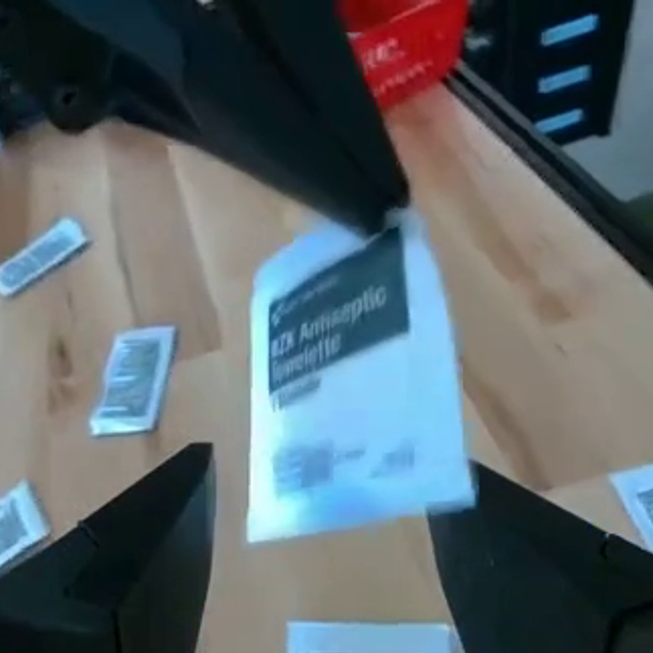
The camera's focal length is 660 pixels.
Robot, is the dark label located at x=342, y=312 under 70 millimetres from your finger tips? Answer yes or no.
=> Yes.
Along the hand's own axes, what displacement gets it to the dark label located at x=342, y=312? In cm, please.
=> 0.2 centimetres to the right, then 2.5 centimetres up, then 1.6 centimetres forward.
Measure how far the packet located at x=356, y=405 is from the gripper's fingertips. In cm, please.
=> 1.4 centimetres.
